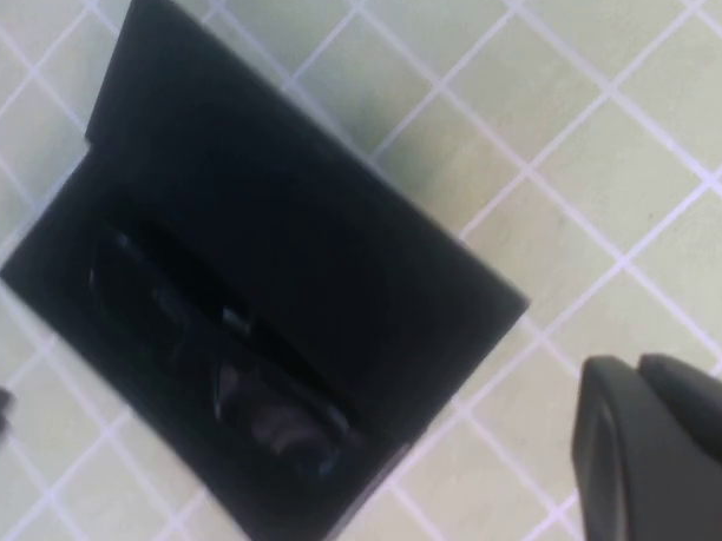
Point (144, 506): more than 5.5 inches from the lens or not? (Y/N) Y.
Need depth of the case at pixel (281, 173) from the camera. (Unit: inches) 9.4
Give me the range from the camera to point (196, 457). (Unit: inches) 10.2
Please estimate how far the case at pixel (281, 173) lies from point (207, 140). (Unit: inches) 1.3
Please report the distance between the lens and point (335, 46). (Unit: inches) 12.4
